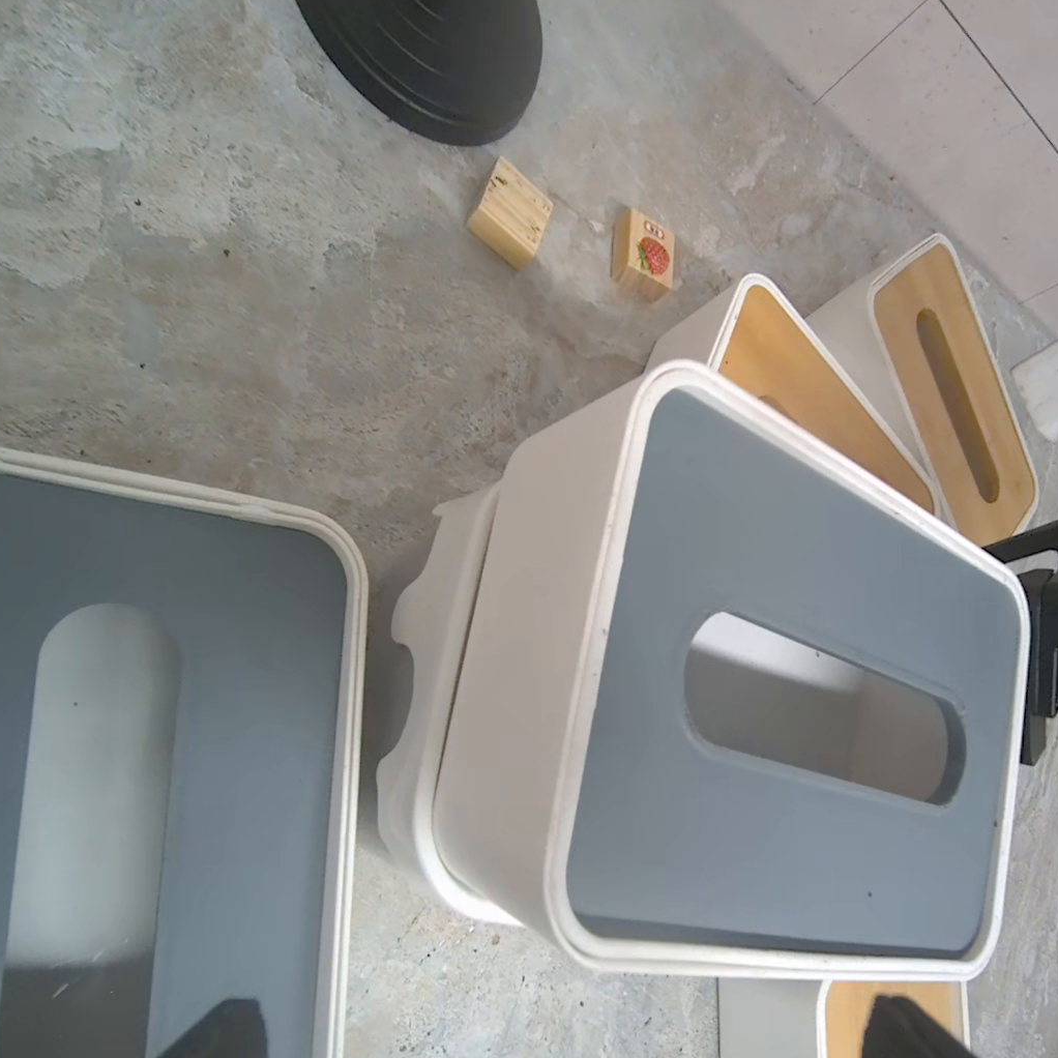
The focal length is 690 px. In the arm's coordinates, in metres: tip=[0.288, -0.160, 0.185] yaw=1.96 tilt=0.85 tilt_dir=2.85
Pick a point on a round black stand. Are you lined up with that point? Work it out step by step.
Round black stand: pixel (437, 39)
Spot straight below the gripper: (321, 882)
Gap right in the image: about 0.040 m
Gap up in the image: about 0.301 m
Image right, in the arm's axes = (cos(yaw), sin(yaw)) = (cos(1.96), sin(1.96)) = (-0.379, 0.925)
Image up, in the arm's axes = (-sin(yaw), cos(yaw)) = (-0.925, -0.379)
Move = gap right * image right + gap up * image up = 0.040 * (-0.379, 0.925) + 0.301 * (-0.925, -0.379) = (-0.294, -0.077) m
Target = tip + move = (0.288, -0.160) + (-0.294, -0.077) = (-0.006, -0.237) m
Length of the move = sqrt((-0.294)^2 + (-0.077)^2) = 0.304 m
Lined up (within 0.02 m)? 0.304 >= 0.02, so no
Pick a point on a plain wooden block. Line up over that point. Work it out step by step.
Plain wooden block: pixel (512, 212)
Spot straight below the gripper: (321, 882)
Gap right in the image: about 0.077 m
Gap up in the image: about 0.246 m
Image right, in the arm's axes = (cos(yaw), sin(yaw)) = (cos(1.96), sin(1.96)) = (-0.379, 0.925)
Image up, in the arm's axes = (-sin(yaw), cos(yaw)) = (-0.925, -0.379)
Move = gap right * image right + gap up * image up = 0.077 * (-0.379, 0.925) + 0.246 * (-0.925, -0.379) = (-0.257, -0.022) m
Target = tip + move = (0.288, -0.160) + (-0.257, -0.022) = (0.031, -0.182) m
Length of the move = sqrt((-0.257)^2 + (-0.022)^2) = 0.258 m
Lined up before moving (within 0.02 m)? 0.258 >= 0.02, so no
